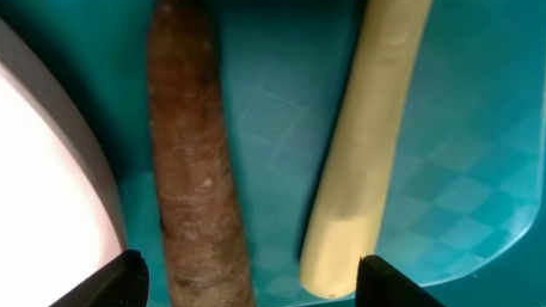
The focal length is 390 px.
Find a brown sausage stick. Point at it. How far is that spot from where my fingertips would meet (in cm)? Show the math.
Where the fingertips would meet: at (248, 271), depth ≈ 9.5 cm
Brown sausage stick: at (202, 229), depth ≈ 9.2 cm
Ahead = object depth − fingertip depth = 9.2 − 9.5 = -0.3 cm
Right of the fingertips ≈ -1.1 cm
Down from the fingertips ≈ -1.1 cm
Straight-line distance = √(ahead² + right² + down²) = √((-0.3)² + (-1.1)² + (-1.1)²) = 1.6 cm
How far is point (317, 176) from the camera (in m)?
0.11
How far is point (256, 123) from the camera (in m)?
0.10
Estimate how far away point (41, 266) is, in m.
0.13
